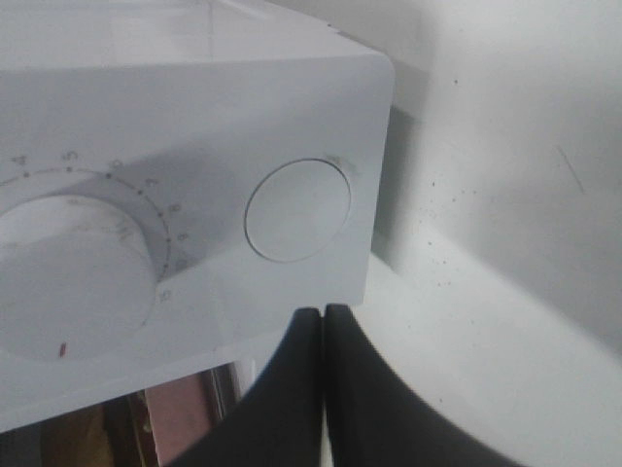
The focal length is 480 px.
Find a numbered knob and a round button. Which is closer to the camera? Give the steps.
Numbered knob: pixel (73, 264), depth ~ 10.4 cm
Round button: pixel (296, 208), depth ~ 14.5 cm
Compare the depths: 10.4 < 14.5
Closer: numbered knob
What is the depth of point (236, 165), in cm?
12.9
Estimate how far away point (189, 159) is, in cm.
12.2
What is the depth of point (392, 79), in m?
0.140
